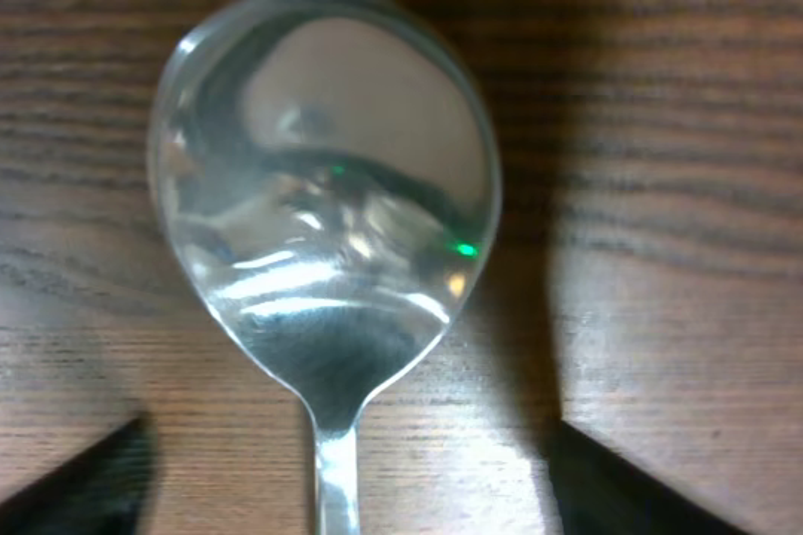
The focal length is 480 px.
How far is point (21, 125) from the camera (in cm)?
6.7
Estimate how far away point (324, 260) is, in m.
0.069
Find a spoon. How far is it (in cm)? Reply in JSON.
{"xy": [323, 158], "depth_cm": 6.2}
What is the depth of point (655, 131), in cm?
6.7
